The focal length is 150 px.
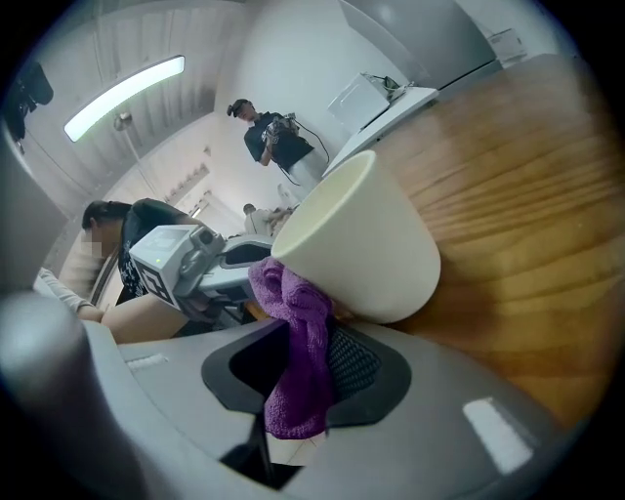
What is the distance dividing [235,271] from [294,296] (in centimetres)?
7.9

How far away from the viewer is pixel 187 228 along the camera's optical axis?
0.522ft

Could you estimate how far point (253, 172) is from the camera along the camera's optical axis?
7.967 feet

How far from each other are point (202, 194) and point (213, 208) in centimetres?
52.3

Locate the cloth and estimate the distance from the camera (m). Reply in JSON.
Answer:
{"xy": [299, 361], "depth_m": 0.083}

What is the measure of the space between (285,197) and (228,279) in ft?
8.821

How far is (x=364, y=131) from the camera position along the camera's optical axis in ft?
2.192

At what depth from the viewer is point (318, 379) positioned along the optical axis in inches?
3.11

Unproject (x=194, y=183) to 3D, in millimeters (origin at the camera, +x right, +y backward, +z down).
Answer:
(-2749, -2739, -1498)

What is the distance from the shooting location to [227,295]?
141 millimetres

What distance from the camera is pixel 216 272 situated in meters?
0.138

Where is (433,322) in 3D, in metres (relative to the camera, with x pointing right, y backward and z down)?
(0.074, -0.069, 0.046)

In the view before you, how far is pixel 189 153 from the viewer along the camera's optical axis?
2061 millimetres

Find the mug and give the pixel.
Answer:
(361,244)

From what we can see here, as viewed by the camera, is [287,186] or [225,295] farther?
[287,186]

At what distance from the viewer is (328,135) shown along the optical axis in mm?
1461

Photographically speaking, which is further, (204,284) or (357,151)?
(357,151)

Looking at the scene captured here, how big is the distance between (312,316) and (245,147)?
110.29 inches

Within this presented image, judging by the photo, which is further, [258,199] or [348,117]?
[258,199]
